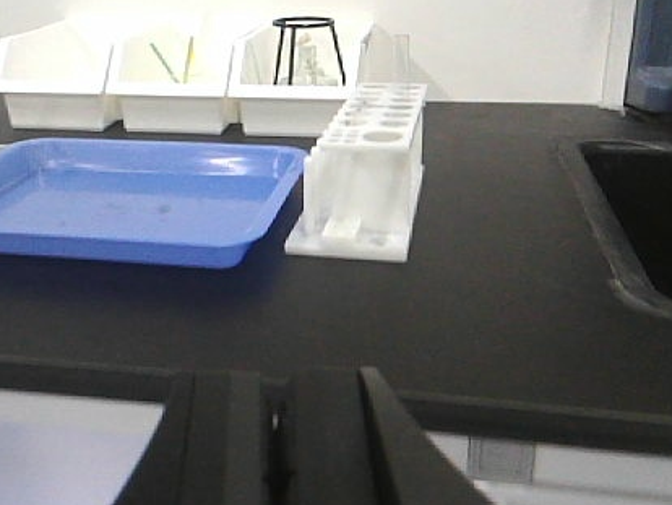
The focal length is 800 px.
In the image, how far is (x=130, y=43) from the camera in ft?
3.307

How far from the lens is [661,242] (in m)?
0.962

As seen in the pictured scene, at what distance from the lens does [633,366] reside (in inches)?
19.76

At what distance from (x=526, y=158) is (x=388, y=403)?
814mm

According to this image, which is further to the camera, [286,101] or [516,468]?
[286,101]

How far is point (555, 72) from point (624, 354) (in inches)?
27.30

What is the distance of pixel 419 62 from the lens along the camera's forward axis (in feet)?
3.733

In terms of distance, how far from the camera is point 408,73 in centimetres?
114.6

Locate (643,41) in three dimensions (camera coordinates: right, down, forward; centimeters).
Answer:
(39.4, -27.3, 106.2)

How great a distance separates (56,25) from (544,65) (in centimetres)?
69.6

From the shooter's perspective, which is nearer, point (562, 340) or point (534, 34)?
point (562, 340)

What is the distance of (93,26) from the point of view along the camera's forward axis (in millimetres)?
1173

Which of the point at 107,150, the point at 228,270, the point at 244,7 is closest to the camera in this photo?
the point at 228,270

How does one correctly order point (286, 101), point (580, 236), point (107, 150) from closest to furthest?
1. point (580, 236)
2. point (107, 150)
3. point (286, 101)

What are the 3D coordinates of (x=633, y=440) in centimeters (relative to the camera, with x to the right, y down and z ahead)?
(16.0, 10.2, 45.8)

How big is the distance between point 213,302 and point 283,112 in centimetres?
44.9

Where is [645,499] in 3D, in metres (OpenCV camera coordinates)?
(0.179, 0.144, 0.495)

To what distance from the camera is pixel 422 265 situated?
63.0 centimetres

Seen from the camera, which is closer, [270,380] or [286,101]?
[270,380]

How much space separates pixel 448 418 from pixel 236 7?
0.834m

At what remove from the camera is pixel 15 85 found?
983mm

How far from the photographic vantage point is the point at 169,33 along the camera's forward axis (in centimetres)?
113.6

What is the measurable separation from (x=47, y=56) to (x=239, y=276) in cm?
66.8
